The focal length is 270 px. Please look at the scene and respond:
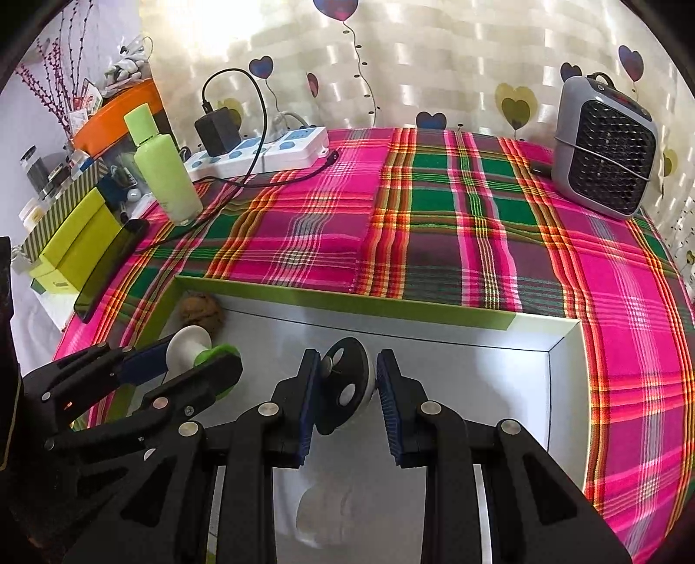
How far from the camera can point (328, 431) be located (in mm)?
102

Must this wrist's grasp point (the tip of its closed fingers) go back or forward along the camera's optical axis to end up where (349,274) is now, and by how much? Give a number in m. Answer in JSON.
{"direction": "forward", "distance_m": 0.047}

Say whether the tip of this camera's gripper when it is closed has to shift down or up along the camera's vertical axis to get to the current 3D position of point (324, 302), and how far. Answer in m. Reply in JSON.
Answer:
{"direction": "up", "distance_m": 0.031}

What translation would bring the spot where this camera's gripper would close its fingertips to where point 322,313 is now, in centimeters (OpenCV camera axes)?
(-1.4, -2.5, 1.1)

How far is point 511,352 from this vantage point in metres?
0.121

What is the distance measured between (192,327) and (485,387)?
16.1 centimetres

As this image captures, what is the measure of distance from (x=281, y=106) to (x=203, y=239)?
0.316 metres

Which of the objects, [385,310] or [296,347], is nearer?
[385,310]

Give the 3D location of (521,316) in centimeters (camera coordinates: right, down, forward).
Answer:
(7.8, 1.1, 9.9)

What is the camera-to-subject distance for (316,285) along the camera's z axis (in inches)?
6.92

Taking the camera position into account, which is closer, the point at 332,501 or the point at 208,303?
the point at 332,501

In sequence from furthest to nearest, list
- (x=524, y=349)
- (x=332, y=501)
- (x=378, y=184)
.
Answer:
1. (x=378, y=184)
2. (x=524, y=349)
3. (x=332, y=501)

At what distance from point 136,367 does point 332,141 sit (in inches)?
13.22

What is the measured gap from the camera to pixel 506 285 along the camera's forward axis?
5.83 inches

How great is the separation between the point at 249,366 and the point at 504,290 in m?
0.162

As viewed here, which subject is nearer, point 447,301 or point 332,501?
point 332,501

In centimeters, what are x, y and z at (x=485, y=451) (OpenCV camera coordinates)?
(4.2, 4.8, 6.1)

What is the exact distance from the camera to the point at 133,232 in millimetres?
266

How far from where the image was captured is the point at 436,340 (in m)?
0.132

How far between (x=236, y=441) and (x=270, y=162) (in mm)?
301

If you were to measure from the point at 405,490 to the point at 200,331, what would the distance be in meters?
0.137

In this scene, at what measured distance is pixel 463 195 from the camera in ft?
0.686

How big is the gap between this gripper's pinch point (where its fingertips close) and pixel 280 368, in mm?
41

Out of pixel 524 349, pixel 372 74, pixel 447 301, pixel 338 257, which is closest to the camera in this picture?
pixel 524 349

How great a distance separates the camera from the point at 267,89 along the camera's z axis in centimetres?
35.7

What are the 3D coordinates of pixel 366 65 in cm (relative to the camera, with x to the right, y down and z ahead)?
(2.9, -31.7, 27.5)

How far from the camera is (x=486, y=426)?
69 mm
